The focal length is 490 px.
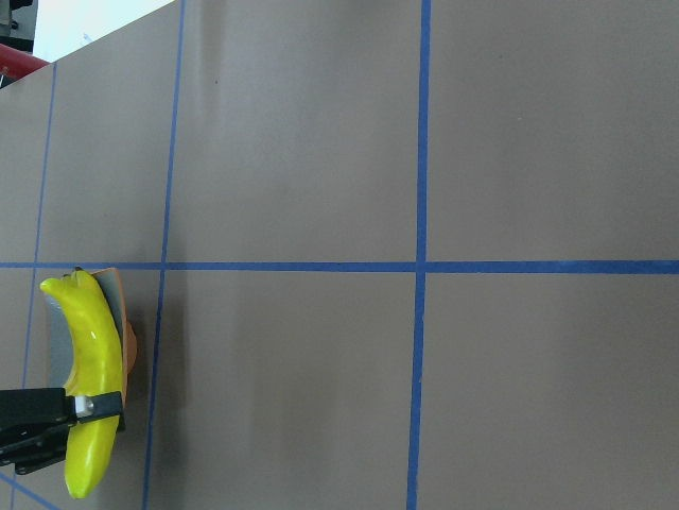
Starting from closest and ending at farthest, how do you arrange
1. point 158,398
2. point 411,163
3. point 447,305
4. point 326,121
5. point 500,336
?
point 500,336
point 447,305
point 411,163
point 326,121
point 158,398

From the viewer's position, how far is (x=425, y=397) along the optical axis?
0.443 metres

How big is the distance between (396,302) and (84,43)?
1.020 meters

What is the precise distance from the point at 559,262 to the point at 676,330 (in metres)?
0.090

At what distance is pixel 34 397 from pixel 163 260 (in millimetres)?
250

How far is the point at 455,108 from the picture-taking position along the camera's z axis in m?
0.451

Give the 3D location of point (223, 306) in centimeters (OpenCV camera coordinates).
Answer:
(-14.5, 6.6, 61.0)

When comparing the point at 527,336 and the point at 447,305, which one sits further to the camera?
the point at 447,305

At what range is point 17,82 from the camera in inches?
41.56

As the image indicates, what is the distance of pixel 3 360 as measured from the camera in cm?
96.7

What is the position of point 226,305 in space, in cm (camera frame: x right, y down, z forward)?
(-14.1, 6.5, 60.7)

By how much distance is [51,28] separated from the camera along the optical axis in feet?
3.933

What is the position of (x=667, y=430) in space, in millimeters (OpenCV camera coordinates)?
(227, 123, 337)

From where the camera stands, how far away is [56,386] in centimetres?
72.2

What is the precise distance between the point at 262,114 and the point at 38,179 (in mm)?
603

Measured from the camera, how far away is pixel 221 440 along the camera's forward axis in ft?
1.937

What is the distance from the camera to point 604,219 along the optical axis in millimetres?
372

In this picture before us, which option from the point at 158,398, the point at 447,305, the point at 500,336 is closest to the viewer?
the point at 500,336

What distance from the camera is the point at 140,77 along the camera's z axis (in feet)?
2.525

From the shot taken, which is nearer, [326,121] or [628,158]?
[628,158]

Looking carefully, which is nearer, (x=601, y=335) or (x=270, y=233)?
(x=601, y=335)

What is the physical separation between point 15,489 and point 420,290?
89.1 cm

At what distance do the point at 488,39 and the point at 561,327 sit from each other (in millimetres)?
259
